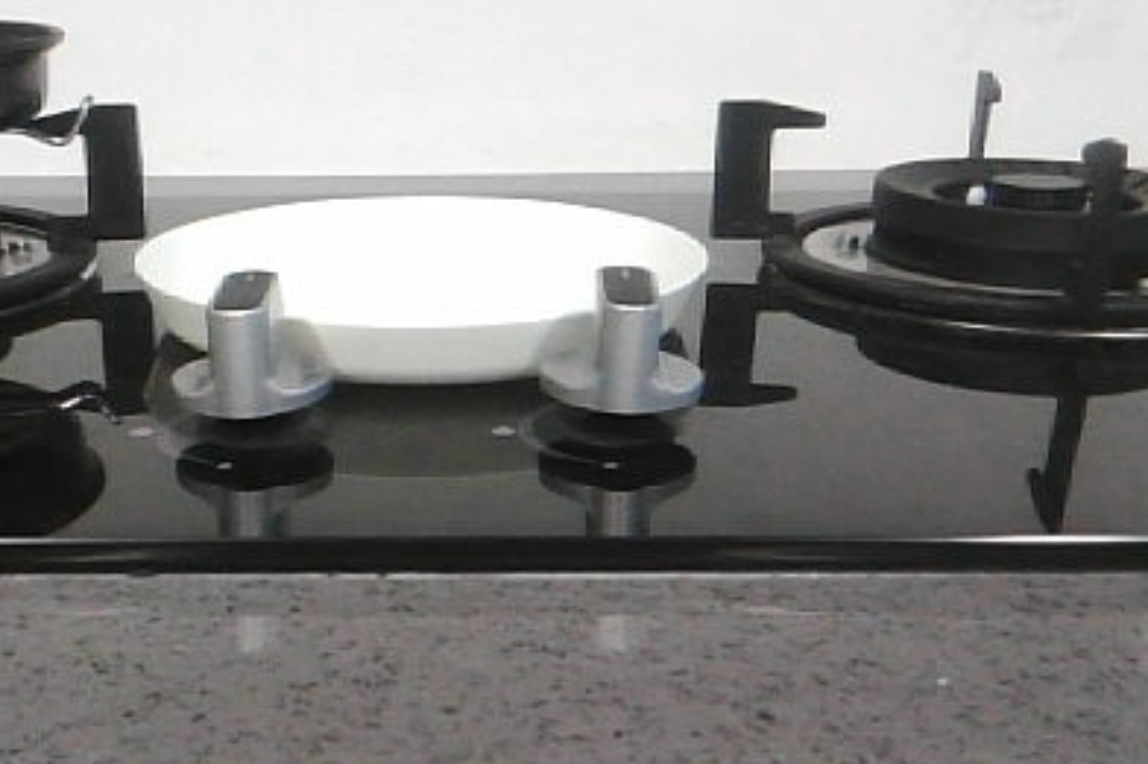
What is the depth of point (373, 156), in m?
0.784
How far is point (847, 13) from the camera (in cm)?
75.5
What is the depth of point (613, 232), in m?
0.515
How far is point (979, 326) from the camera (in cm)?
45.3
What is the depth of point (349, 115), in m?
0.776
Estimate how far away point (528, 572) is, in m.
0.311
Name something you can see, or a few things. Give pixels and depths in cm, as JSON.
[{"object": "black glass cooktop", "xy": [349, 376], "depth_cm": 39.7}]
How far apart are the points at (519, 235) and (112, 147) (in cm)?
15.3
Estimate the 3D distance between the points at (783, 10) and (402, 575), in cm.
56.6
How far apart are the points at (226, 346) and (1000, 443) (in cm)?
62.9
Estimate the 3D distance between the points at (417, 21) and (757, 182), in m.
0.297
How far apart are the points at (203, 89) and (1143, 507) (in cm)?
59.3
